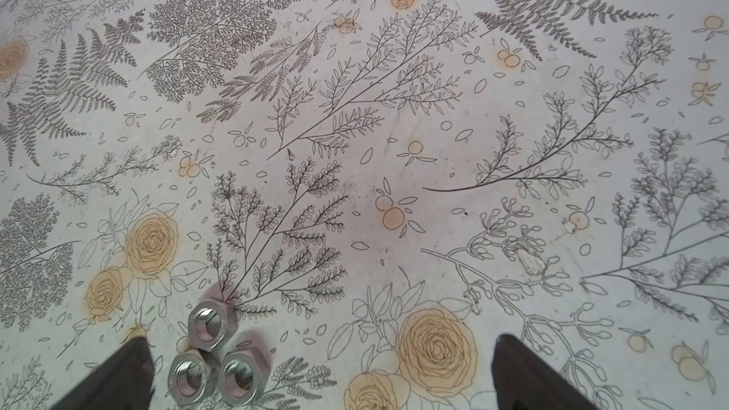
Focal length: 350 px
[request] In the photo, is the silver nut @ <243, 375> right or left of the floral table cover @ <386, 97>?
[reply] left
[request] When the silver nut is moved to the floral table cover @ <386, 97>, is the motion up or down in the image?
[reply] up
